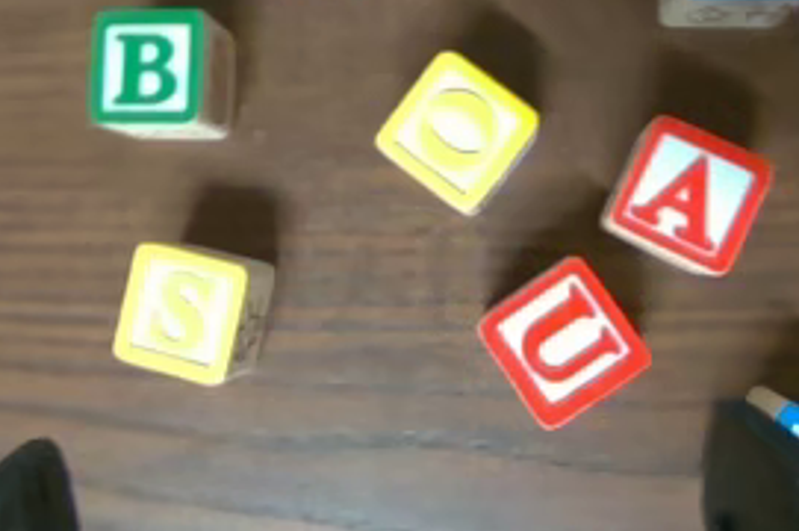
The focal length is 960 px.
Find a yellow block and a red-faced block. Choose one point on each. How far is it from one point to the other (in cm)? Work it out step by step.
Yellow block: at (181, 311), depth ≈ 23.8 cm
Red-faced block: at (567, 349), depth ≈ 22.2 cm
Offset across the image ≈ 9.3 cm
Depth offset = 23.8 - 22.2 = 1.6 cm
Straight-line distance = √(offset across the image² + depth offset²) = √(9.3² + 1.6²) = 9.4 cm
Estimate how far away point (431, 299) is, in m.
0.26
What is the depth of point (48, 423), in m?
0.27
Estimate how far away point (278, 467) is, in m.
0.26
